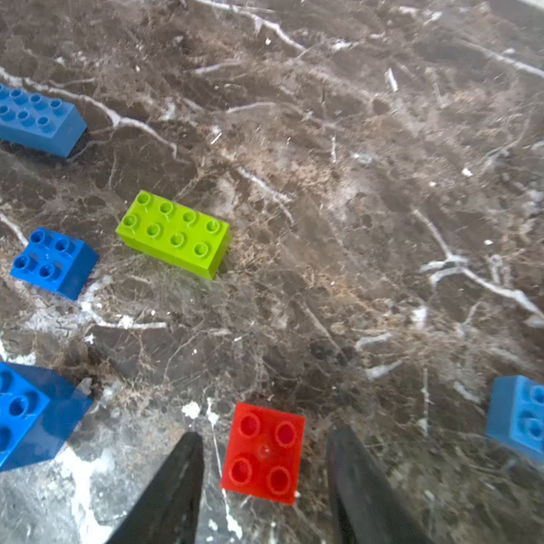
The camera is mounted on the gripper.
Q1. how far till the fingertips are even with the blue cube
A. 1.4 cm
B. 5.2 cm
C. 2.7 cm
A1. C.

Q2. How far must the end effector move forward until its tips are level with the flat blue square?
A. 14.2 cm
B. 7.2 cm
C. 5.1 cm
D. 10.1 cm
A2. D.

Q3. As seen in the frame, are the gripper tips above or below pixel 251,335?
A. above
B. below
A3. B.

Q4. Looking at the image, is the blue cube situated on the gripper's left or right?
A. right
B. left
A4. B.

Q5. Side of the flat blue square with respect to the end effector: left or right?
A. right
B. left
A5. B.

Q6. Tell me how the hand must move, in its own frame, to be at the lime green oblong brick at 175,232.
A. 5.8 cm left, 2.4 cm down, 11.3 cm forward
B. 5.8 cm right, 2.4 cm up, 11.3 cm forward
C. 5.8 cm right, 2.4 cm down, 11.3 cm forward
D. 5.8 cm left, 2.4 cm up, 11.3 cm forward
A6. D.

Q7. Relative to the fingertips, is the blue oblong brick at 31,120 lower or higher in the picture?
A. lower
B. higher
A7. B.

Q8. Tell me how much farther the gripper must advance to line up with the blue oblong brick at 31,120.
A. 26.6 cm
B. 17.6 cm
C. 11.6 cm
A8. B.

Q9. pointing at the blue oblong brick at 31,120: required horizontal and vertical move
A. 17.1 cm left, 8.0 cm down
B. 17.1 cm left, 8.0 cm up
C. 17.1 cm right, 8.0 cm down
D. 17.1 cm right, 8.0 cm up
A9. B.

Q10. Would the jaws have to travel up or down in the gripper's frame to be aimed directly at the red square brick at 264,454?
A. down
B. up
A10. A.

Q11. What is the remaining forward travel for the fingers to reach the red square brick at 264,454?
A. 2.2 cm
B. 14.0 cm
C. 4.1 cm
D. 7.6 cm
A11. A.

